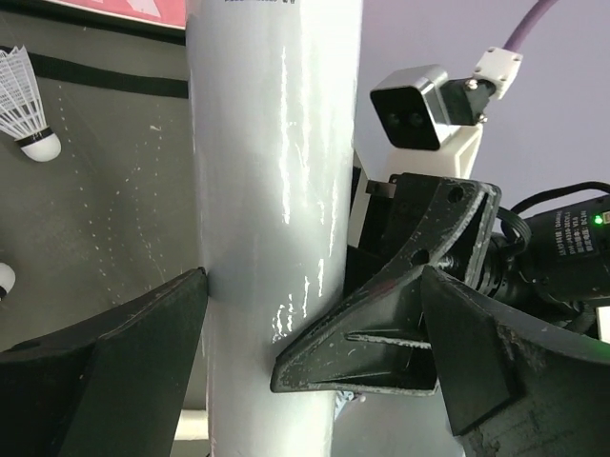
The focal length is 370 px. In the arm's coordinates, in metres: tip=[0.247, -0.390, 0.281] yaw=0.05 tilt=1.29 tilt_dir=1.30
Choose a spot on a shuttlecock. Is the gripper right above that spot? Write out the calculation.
Shuttlecock: at (22, 114)
Where the gripper would land: (95, 307)
Offset right in the picture ≈ -0.082 m
Offset up in the picture ≈ 0.134 m
Picture right, in the arm's axes = (cos(yaw), sin(yaw)) = (cos(0.05), sin(0.05)) = (0.999, 0.050)
Picture up, in the arm's axes = (-sin(yaw), cos(yaw)) = (-0.050, 0.999)
Move = offset right × picture right + offset up × picture up = -0.082 × (0.999, 0.050) + 0.134 × (-0.050, 0.999) = (-0.089, 0.130) m
Goal = tip + move = (0.247, -0.390) + (-0.089, 0.130) = (0.158, -0.260) m
Length of the move = √((-0.089)² + 0.130²) = 0.158 m
Lined up (within 0.02 m)? 0.158 ≥ 0.02, so no
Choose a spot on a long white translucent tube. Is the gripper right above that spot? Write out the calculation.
Long white translucent tube: at (274, 64)
Where the gripper would land: (95, 307)
Offset right in the picture ≈ -0.044 m (as if seen from straight overhead; perspective puts the point's pixel right of the landing spot)
Offset up in the picture ≈ 0.060 m
Picture right, in the arm's axes = (cos(yaw), sin(yaw)) = (cos(0.05), sin(0.05)) = (0.999, 0.050)
Picture up, in the arm's axes = (-sin(yaw), cos(yaw)) = (-0.050, 0.999)
Move = offset right × picture right + offset up × picture up = -0.044 × (0.999, 0.050) + 0.060 × (-0.050, 0.999) = (-0.047, 0.058) m
Goal = tip + move = (0.247, -0.390) + (-0.047, 0.058) = (0.200, -0.332) m
Length of the move = √((-0.047)² + 0.058²) = 0.075 m
Lined up (within 0.02 m)? 0.075 ≥ 0.02, so no
